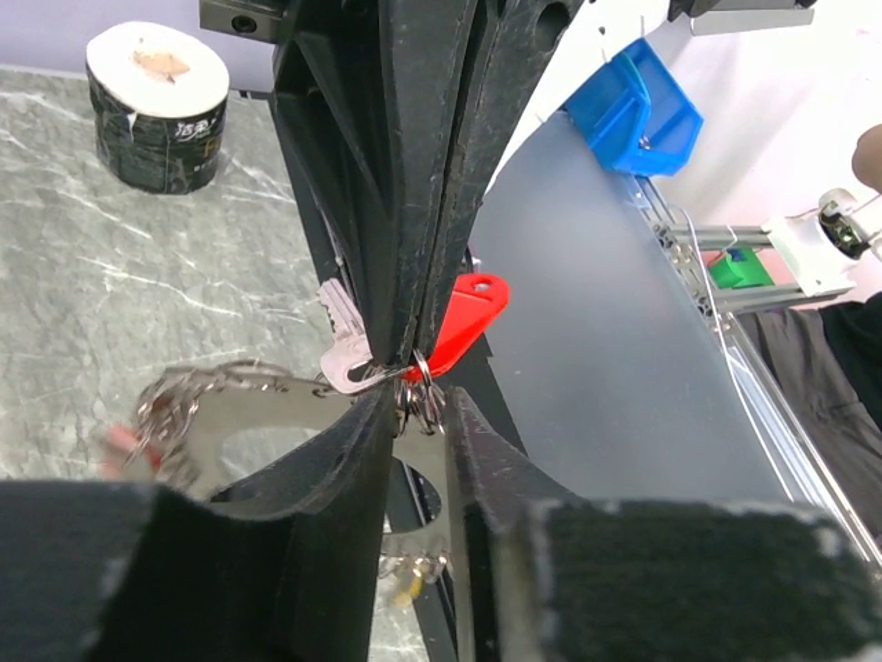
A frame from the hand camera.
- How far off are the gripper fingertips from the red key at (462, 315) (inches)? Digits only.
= 1.0
